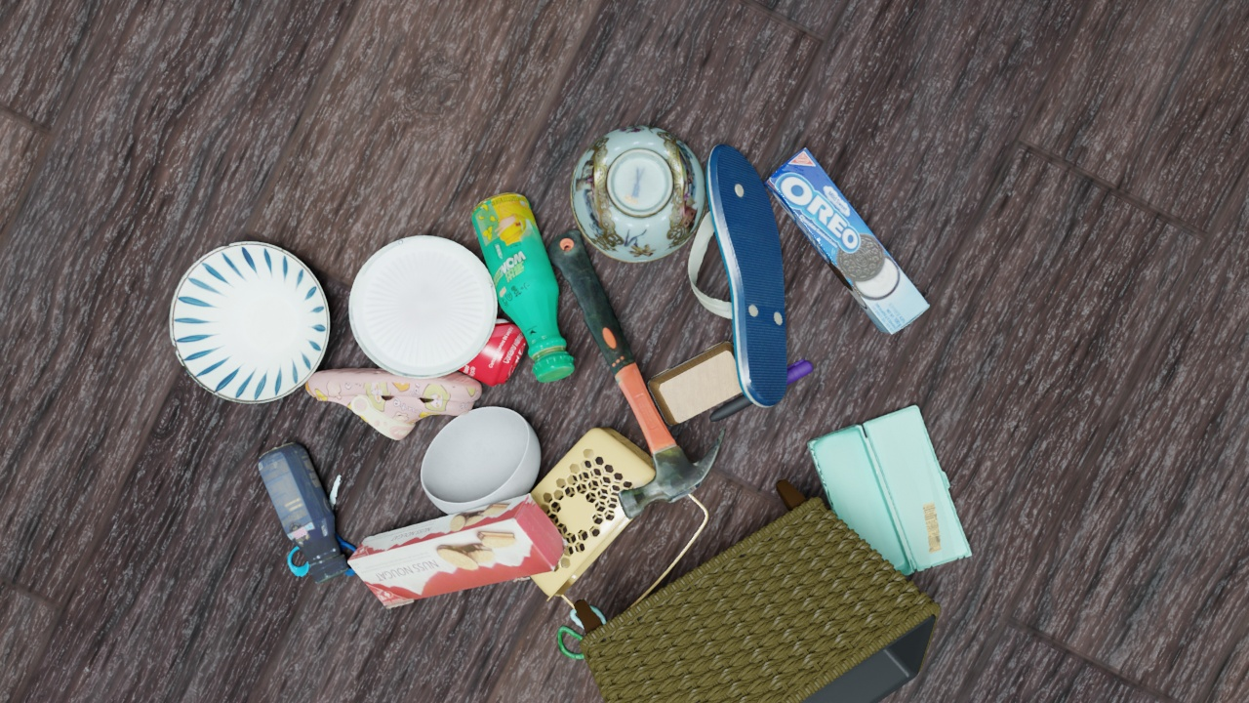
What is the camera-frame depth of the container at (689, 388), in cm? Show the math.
Edges: (657, 405), (736, 364)
True size parallel to the image plane ~ 10.0 cm
Size in pixels = sqrt((736 - 657)**2 + (405 - 364)**2) = 89 px
Focal length ~ 900 px
Depth = focal length * true size / size in pixels = 900 * 10.0 / 89 = 101.1 cm
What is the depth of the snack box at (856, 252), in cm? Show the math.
Edges: (784, 164), (909, 324)
True size parallel to the image plane ~ 22.9 cm
Size in pixels = sqrt((909 - 784)**2 + (324 - 164)**2) = 203 px
Depth = focal length * true size / size in pixels = 900 * 22.9 / 203 = 101.5 cm
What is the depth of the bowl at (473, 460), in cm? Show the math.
Edges: (421, 461), (541, 461)
True size parallel to the image plane ~ 13.3 cm
Size in pixels = 541 - 421 = 120 px
Depth = focal length * true size / size in pixels = 900 * 13.3 / 120 = 99.8 cm
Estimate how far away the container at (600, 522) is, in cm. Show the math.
Edges: (644, 452), (531, 578)
True size parallel to the image plane ~ 18.8 cm
Size in pixels = sqrt((644 - 531)**2 + (578 - 452)**2) = 169 px
Depth = focal length * true size / size in pixels = 900 * 18.8 / 169 = 100.1 cm
